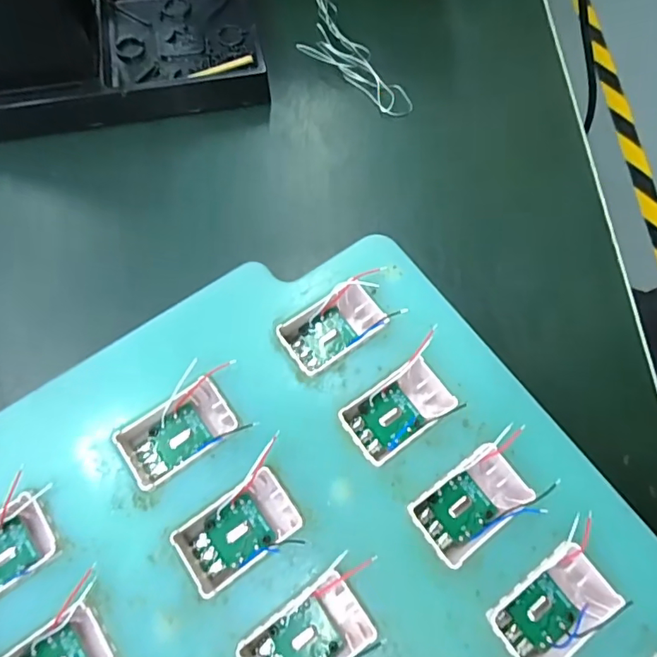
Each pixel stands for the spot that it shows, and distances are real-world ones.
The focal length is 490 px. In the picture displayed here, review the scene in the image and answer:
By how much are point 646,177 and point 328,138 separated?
3.695 ft

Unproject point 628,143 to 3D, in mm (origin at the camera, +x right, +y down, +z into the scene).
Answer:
(685, -424, 1131)

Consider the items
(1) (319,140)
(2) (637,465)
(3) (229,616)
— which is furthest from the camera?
(1) (319,140)

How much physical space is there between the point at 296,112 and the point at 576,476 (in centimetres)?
18.5

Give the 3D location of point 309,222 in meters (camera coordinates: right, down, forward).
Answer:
(-0.008, -0.044, 0.203)

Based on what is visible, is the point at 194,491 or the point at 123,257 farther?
the point at 123,257

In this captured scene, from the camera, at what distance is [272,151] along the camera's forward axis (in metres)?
0.217

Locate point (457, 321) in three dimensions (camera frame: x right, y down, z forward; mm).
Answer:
(41, -2, 156)

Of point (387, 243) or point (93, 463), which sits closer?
point (93, 463)

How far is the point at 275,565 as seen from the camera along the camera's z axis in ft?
0.428

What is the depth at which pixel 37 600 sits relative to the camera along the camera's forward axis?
12.6 centimetres

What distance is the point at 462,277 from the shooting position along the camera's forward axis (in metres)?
0.191

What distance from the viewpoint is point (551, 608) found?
134 millimetres

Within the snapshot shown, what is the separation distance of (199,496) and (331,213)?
122 millimetres

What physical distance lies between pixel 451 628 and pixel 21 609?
109 mm

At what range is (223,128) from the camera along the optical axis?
0.221 meters

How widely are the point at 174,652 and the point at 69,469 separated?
55 millimetres

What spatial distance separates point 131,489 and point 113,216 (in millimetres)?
120

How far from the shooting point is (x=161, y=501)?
13.5 centimetres

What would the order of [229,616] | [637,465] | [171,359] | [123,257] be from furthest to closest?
[123,257], [637,465], [171,359], [229,616]

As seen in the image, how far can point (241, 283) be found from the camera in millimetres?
159

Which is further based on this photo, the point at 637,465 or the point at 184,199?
the point at 184,199

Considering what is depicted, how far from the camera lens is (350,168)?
0.215 m
